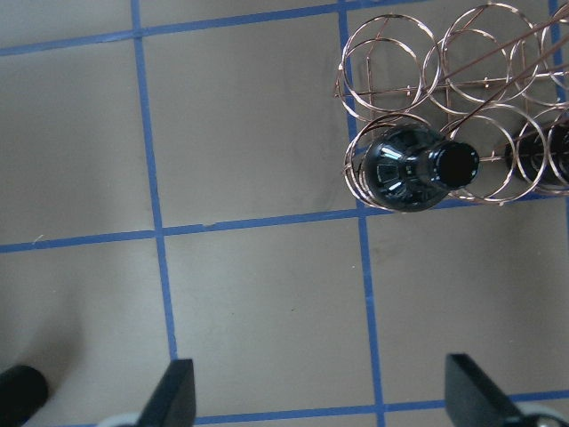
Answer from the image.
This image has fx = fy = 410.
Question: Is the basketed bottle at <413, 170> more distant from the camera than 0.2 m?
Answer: yep

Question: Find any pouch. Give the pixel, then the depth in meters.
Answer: I can't find the pouch in this picture.

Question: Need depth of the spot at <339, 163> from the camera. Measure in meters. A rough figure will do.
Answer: 0.48 m

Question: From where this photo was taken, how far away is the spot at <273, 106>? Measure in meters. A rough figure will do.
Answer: 0.48 m

